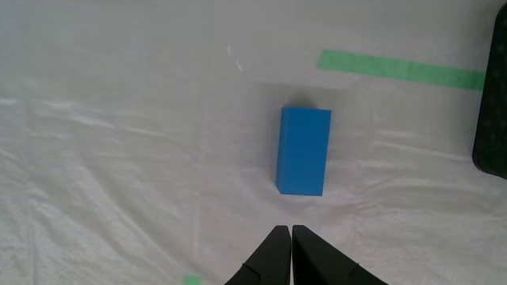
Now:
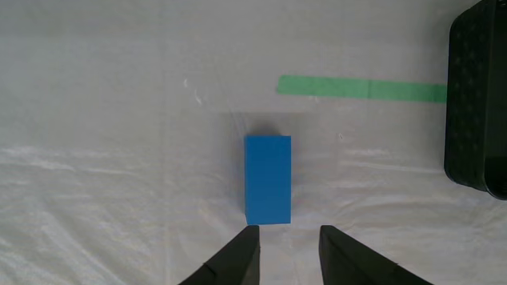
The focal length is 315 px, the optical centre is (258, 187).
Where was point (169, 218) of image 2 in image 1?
[201, 184]
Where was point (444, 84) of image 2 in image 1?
[482, 72]
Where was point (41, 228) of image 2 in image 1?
[78, 184]
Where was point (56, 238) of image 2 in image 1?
[91, 195]
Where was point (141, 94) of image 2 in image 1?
[185, 58]
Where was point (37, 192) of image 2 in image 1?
[75, 148]
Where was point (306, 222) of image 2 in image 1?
[333, 198]
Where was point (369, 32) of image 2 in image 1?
[414, 13]
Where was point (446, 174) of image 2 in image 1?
[473, 162]
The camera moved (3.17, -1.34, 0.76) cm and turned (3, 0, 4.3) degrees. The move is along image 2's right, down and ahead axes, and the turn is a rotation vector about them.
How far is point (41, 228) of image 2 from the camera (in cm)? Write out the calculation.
Same point in image 1: (78, 184)
Lens distortion: small
Without the rotation = (78, 184) rotated by (-3, 0, -4.3) degrees = (79, 214)
Disparity in x = 79 − 41 = 38 px
Pixels from centre = 79 − 258 = -179 px
Depth = (focal length × move right − pixels from centre × move ahead) / disparity = (315 × 3.17 − (-179) × 0.76) / 38 = (998.55 − (-136.04)) / 38 = 1134.59 / 38 = 29.9 cm
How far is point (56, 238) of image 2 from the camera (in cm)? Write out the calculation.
Same point in image 1: (91, 195)
Lens distortion: small
Without the rotation = (91, 195) rotated by (-3, 0, -4.3) degrees = (92, 224)
Disparity in x = 92 − 56 = 36 px
Pixels from centre = 92 − 258 = -166 px
Depth = (focal length × move right − pixels from centre × move ahead) / disparity = (315 × 3.17 − (-166) × 0.76) / 36 = (998.55 − (-126.16)) / 36 = 1124.71 / 36 = 31.2 cm
